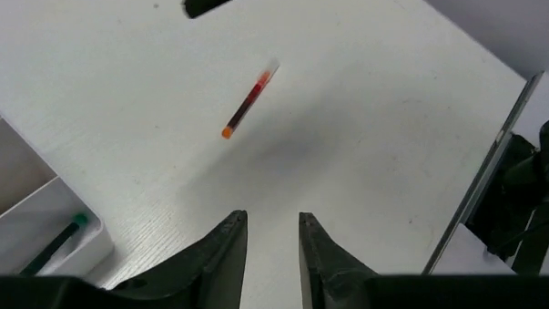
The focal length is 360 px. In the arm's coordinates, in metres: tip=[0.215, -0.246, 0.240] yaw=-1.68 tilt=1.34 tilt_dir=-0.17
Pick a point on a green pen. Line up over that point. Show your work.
Green pen: at (57, 244)
Where the gripper would land: (214, 294)
Offset right in the image ≈ -0.138 m
Offset up in the image ≈ 0.029 m
Image right, in the arm's axes = (cos(yaw), sin(yaw)) = (cos(-1.68), sin(-1.68)) = (-0.109, -0.994)
Image up, in the arm's axes = (-sin(yaw), cos(yaw)) = (0.994, -0.109)
Move = offset right × image right + offset up × image up = -0.138 × (-0.109, -0.994) + 0.029 × (0.994, -0.109) = (0.044, 0.134) m
Goal = tip + move = (0.215, -0.246) + (0.044, 0.134) = (0.259, -0.112) m
Distance to move = √(0.044² + 0.134²) = 0.141 m
Lined up before moving (within 0.02 m)? 0.141 ≥ 0.02, so no
